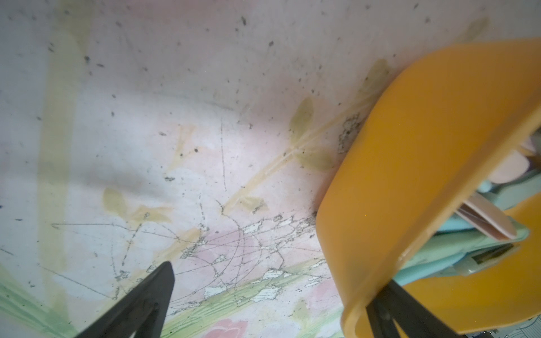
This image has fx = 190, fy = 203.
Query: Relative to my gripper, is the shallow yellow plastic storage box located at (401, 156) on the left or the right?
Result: right
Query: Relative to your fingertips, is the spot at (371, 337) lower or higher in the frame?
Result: lower
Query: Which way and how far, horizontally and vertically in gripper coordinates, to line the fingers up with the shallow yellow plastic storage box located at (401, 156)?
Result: right 0.054 m, then up 0.056 m
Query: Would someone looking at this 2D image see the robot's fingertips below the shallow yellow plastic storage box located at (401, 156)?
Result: yes
